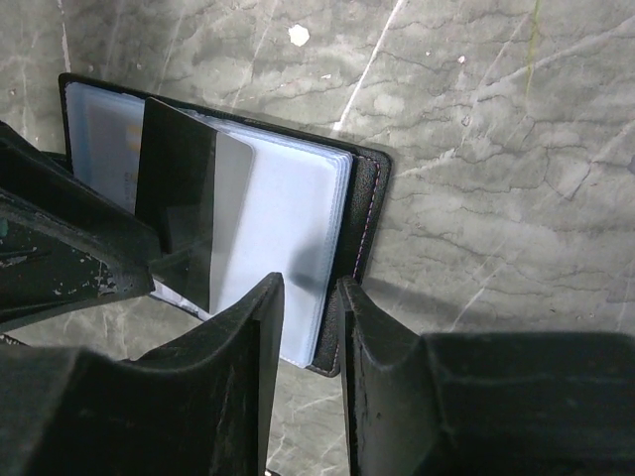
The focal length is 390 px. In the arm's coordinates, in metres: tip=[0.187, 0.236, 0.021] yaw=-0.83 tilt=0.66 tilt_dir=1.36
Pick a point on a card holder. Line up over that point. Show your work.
Card holder: pixel (371, 164)
Where the gripper would land: (319, 276)
Offset right in the image ≈ 0.017 m
Offset up in the image ≈ 0.044 m
Image right, in the arm's axes = (cos(yaw), sin(yaw)) = (cos(-0.83), sin(-0.83)) = (0.675, -0.738)
Image up, in the arm's axes = (-sin(yaw), cos(yaw)) = (0.738, 0.675)
Move = offset right * image right + offset up * image up = 0.017 * (0.675, -0.738) + 0.044 * (0.738, 0.675) = (0.044, 0.017) m
Goal = tip + move = (0.187, 0.236) + (0.044, 0.017) = (0.231, 0.253) m
Length of the move = sqrt(0.044^2 + 0.017^2) = 0.047 m
Lined up to begin with (within 0.02 m)? 0.047 >= 0.02, so no
